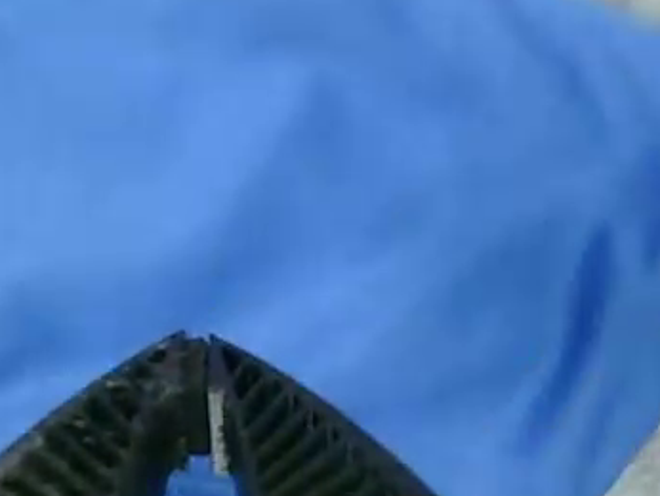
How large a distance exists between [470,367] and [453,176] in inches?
1.83

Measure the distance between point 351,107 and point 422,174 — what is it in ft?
0.075

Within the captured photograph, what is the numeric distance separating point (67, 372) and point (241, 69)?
0.083 meters

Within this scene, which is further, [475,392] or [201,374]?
[475,392]

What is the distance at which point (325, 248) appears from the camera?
0.681ft

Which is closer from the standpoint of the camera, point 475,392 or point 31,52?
point 31,52

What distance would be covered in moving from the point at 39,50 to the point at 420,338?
0.113m

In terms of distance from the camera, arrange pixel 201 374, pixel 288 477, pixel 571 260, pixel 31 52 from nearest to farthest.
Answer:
pixel 288 477, pixel 201 374, pixel 31 52, pixel 571 260

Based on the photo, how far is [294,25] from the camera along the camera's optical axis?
0.202 meters

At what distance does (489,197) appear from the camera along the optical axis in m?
0.211

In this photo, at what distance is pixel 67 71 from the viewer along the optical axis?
195mm

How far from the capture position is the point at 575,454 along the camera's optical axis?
0.725 ft

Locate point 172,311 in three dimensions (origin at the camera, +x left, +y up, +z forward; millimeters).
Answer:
(38, -15, 205)

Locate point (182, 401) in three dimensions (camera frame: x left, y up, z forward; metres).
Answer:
(0.021, -0.022, 0.122)

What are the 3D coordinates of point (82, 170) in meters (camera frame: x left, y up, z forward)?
(0.058, 0.018, 0.198)

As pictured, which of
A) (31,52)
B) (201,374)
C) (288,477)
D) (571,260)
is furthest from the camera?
(571,260)

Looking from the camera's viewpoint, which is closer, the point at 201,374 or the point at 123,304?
the point at 201,374

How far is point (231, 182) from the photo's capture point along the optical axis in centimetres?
20.3

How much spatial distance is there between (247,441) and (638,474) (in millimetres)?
147

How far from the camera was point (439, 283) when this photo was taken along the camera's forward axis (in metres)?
0.212

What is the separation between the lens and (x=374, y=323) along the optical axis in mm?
211

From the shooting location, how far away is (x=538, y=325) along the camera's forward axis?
0.216 m

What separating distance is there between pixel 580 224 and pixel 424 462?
6.9 centimetres
